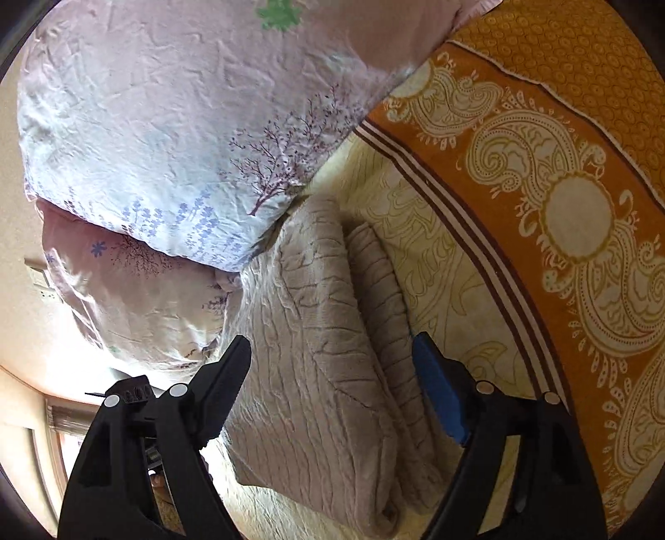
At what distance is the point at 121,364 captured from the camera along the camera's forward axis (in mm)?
357

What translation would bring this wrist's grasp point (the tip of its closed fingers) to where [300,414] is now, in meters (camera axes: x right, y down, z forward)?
(-0.020, 0.047, 0.002)

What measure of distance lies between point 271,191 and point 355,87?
0.371 feet

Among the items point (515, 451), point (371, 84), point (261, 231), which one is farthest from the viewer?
point (261, 231)

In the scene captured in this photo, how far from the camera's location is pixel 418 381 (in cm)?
12.5

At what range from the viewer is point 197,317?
35.1 cm

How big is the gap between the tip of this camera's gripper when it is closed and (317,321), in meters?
0.01

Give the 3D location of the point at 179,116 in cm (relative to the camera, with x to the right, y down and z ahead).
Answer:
(-9.7, -9.7, 12.0)

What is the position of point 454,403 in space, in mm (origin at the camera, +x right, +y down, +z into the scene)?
(40, 44, 69)

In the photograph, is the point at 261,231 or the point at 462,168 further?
the point at 261,231

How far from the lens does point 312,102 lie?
5.62 inches

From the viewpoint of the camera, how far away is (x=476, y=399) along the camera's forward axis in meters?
0.07

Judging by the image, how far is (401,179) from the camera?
0.15 metres

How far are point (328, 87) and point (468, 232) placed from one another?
0.406 ft

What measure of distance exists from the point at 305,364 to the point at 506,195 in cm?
13.9

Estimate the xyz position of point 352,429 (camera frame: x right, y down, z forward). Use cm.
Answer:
(0.9, 7.0, 9.6)

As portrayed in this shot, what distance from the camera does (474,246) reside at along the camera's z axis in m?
0.12

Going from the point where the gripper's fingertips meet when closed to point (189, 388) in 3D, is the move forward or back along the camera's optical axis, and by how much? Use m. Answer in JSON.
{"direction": "back", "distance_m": 0.059}

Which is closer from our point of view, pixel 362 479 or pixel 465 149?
pixel 362 479

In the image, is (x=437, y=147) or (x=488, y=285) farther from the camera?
(x=437, y=147)

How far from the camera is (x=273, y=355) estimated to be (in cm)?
16.8

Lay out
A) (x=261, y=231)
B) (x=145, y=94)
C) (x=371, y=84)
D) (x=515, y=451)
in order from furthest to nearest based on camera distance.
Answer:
1. (x=261, y=231)
2. (x=371, y=84)
3. (x=145, y=94)
4. (x=515, y=451)

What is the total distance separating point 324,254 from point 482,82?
155 millimetres

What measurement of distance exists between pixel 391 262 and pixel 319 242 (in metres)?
0.04

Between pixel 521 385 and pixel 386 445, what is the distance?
6.8cm

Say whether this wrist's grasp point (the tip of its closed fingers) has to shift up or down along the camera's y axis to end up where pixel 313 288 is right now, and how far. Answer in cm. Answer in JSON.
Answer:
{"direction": "up", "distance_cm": 2.6}

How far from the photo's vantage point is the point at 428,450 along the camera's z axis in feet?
0.35
